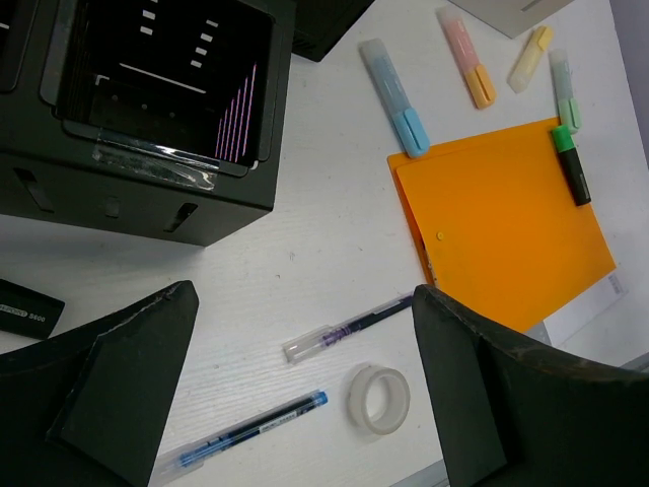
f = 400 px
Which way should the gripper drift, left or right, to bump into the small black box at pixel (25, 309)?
left
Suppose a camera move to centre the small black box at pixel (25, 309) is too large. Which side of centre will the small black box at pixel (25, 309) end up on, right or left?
right
